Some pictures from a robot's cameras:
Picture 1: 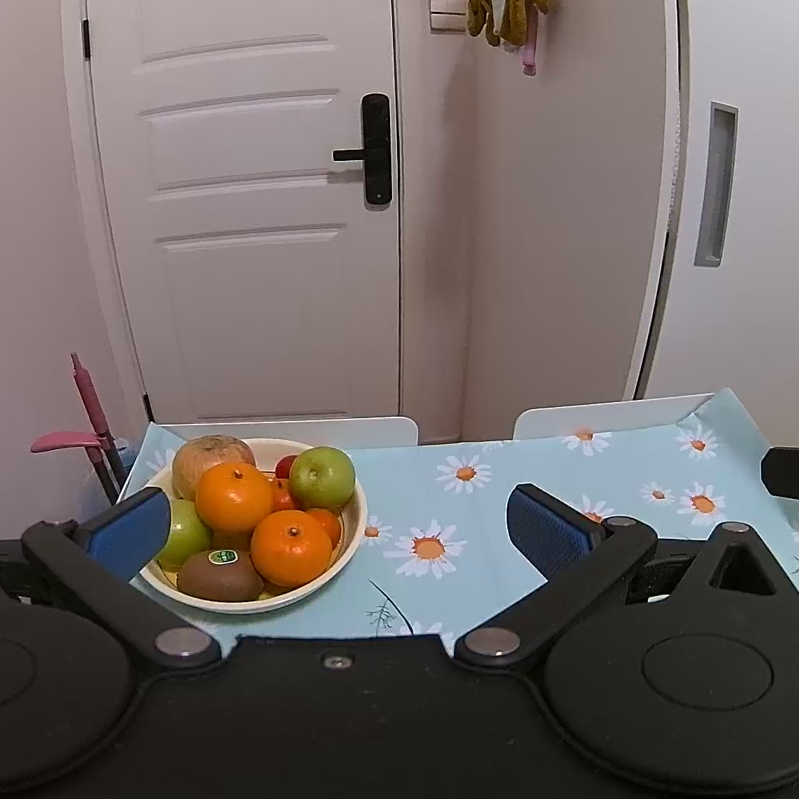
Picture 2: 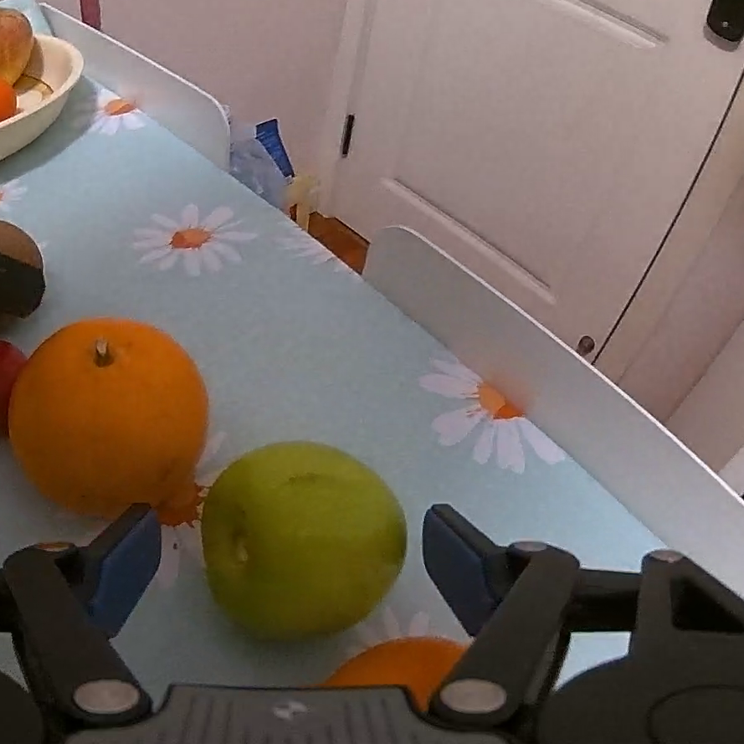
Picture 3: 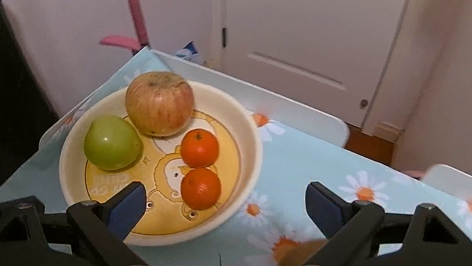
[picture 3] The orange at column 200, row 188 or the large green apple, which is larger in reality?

The large green apple.

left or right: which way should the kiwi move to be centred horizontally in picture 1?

Right.

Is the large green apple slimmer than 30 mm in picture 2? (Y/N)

N.

